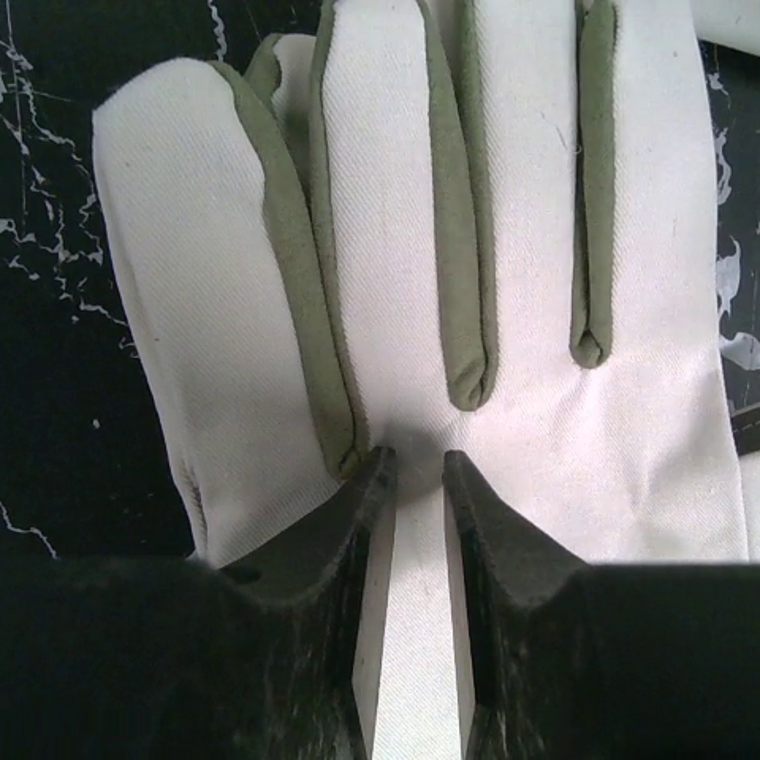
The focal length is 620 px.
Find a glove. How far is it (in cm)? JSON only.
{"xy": [493, 292], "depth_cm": 13.7}
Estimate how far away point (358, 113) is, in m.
0.111
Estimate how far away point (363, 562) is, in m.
0.087
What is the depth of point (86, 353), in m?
0.126
